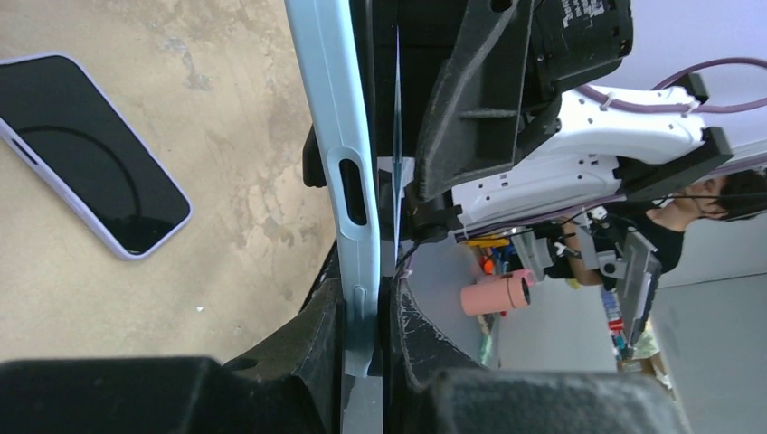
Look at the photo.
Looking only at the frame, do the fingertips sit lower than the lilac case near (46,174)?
Yes.
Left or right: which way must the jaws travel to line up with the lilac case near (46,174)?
left
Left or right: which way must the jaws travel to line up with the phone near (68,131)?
left
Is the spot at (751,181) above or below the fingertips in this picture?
Above.
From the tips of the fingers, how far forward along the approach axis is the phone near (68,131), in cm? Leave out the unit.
14.8
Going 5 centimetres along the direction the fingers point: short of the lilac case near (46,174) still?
Yes.
